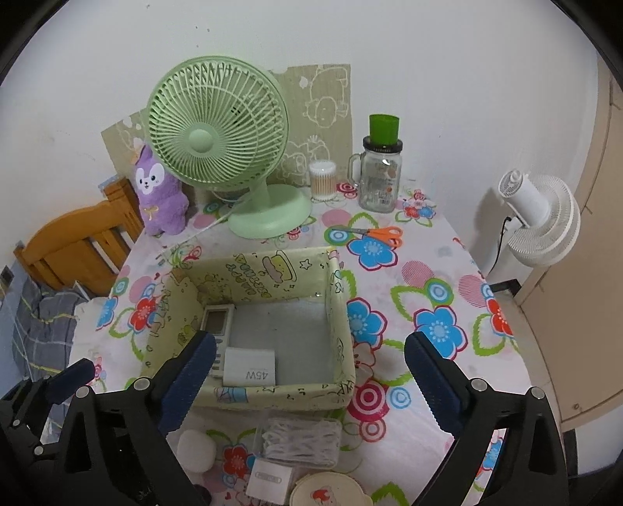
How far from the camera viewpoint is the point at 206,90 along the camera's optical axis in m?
0.200

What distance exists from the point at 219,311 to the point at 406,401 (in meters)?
0.256

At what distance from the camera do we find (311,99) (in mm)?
401

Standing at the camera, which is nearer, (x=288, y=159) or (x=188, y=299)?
(x=188, y=299)

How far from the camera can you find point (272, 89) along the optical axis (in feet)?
0.726

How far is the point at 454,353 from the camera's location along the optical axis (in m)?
0.250

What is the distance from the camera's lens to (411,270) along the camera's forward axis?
0.346 metres

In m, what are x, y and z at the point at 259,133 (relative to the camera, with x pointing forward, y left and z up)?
(0.255, 0.062, 0.162)

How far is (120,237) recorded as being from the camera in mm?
570

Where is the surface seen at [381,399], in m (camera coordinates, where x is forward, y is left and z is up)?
(0.229, -0.080, -0.147)

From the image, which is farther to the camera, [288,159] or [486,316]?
[288,159]

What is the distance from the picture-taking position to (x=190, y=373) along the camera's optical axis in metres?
0.082

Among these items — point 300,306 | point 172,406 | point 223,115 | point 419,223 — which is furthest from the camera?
point 419,223

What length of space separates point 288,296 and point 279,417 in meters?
0.150

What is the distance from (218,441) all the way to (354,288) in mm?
272

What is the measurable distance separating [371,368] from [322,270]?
128mm

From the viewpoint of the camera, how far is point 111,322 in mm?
323
